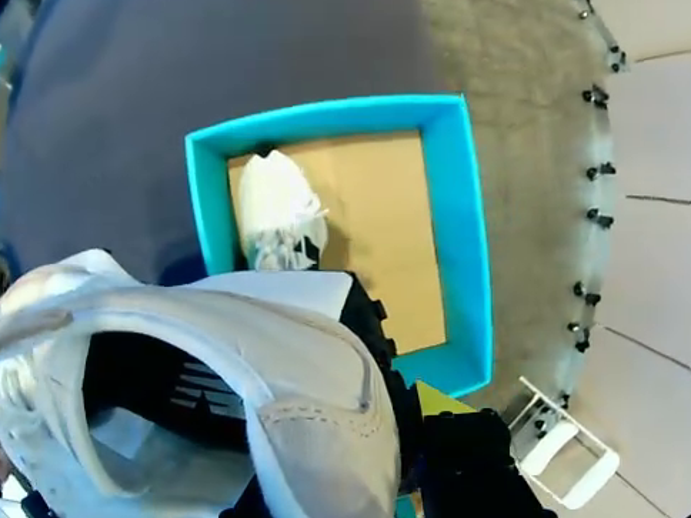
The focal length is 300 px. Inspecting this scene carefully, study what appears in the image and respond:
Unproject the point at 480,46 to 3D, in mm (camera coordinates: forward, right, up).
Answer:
(1118, 621, 1086)

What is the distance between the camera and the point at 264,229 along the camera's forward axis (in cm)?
33.3

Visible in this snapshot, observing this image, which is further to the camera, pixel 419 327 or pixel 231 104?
pixel 419 327

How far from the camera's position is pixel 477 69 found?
1.141 meters

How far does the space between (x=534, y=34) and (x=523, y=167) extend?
0.896 m

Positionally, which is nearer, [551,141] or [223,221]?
[223,221]

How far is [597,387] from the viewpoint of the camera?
1.268 m

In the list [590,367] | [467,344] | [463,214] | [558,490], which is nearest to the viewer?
[463,214]

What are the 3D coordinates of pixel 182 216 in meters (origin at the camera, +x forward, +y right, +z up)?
(0.402, -0.247, 0.065)

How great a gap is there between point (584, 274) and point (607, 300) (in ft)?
0.756

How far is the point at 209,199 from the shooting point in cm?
30.7

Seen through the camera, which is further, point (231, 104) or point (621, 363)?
point (621, 363)

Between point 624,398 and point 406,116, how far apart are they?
1.904 metres

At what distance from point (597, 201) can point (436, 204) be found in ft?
5.608

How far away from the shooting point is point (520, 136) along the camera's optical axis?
1227 millimetres

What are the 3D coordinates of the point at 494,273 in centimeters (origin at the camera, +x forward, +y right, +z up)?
(133.9, 72.4, -6.6)

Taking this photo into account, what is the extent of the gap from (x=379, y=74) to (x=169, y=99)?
33.1 cm

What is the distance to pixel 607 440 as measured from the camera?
3.391 ft

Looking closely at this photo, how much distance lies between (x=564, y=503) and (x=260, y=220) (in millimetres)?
2035

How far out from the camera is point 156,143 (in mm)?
375

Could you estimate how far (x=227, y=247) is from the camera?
13.86 inches

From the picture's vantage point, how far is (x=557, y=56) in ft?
3.790

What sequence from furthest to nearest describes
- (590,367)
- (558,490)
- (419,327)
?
(590,367) → (558,490) → (419,327)
